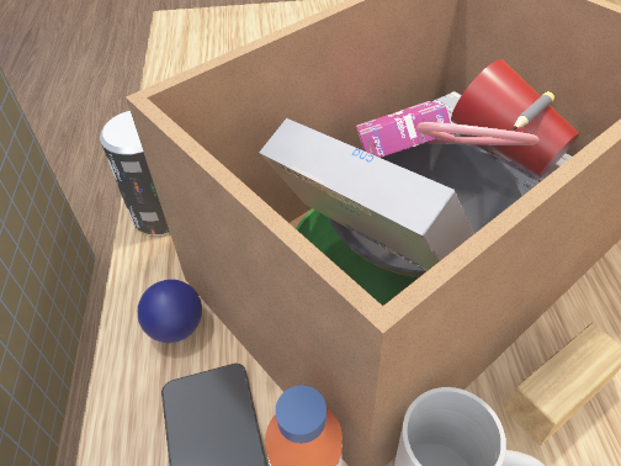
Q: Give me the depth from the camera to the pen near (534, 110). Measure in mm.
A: 464mm
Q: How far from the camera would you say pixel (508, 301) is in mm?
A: 408mm
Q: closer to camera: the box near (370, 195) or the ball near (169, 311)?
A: The box
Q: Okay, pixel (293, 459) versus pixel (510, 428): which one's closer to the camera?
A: Pixel (293, 459)
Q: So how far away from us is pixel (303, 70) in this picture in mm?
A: 495mm
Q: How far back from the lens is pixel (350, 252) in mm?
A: 580mm
